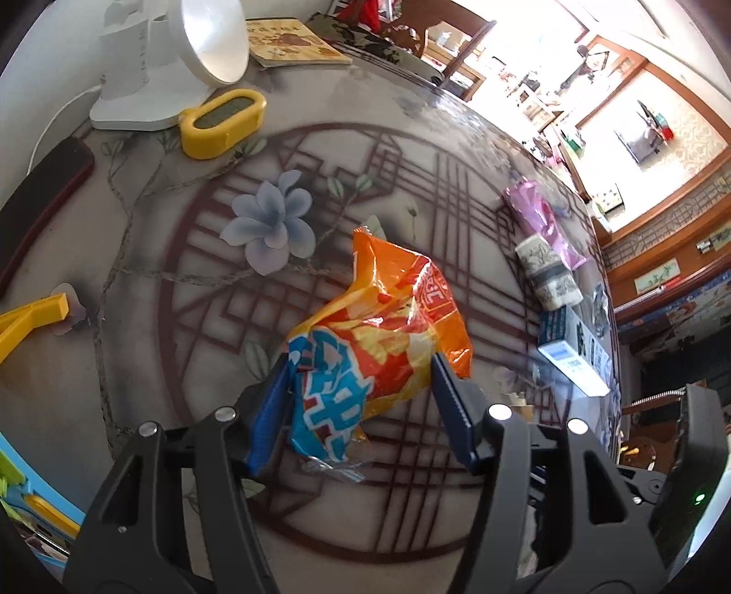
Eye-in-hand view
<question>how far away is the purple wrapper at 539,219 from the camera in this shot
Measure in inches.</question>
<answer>Around 11.8 in.</answer>
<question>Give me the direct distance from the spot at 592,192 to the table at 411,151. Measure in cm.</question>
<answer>Around 308.6 cm, point to point.</answer>
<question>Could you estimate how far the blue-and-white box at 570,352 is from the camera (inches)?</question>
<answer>That's 9.0 in.</answer>
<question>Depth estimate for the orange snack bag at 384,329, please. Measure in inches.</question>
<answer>That's 4.2 in.</answer>
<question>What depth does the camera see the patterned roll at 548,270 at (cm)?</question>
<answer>24.9 cm or so.</answer>
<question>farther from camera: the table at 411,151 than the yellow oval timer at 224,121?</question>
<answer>yes</answer>
